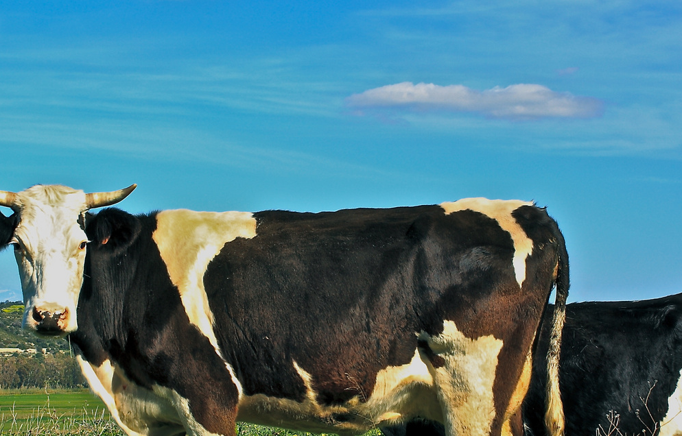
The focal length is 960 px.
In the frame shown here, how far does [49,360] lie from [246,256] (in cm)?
2316

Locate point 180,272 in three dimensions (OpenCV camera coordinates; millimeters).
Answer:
(-1343, 459, 7960)

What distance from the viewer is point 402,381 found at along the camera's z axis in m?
7.88

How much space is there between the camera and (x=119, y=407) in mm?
7956

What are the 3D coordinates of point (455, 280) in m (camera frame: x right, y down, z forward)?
(0.93, 0.51, 7.92)

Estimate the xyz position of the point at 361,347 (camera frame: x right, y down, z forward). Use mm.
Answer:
(166, 1049, 7794)

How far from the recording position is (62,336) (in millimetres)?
7743

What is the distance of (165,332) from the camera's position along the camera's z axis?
7.70m

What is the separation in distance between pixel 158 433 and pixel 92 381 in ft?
2.35

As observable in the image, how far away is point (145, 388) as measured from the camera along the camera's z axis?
781cm

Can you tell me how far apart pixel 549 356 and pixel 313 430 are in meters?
2.24

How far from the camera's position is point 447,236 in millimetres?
8086

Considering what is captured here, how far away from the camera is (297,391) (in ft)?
25.6

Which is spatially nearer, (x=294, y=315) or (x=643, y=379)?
(x=294, y=315)

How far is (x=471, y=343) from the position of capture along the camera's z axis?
785cm

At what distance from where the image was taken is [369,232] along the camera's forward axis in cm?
816

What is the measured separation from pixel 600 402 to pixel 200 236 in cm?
424

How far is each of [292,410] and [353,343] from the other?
2.55ft

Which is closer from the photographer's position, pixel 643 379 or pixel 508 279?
pixel 508 279

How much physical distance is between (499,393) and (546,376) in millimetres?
981

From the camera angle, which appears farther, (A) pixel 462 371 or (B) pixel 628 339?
(B) pixel 628 339
